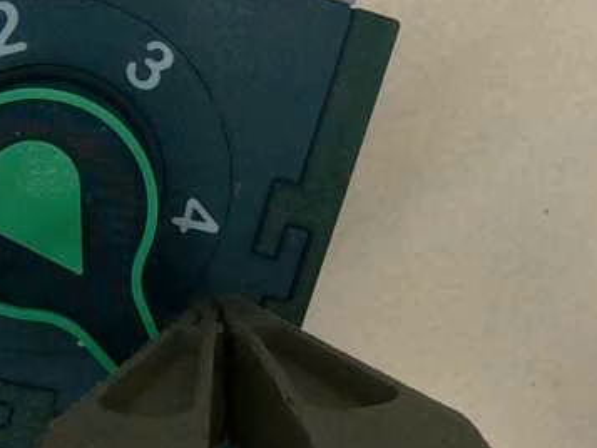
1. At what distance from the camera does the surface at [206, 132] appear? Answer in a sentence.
The surface at [206, 132] appears at a camera distance of 5.7 inches.
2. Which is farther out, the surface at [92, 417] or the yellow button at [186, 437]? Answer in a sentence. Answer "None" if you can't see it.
None
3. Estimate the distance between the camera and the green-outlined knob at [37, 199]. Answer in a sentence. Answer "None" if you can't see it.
The camera's distance to the green-outlined knob at [37, 199] comes out to 4.7 inches.
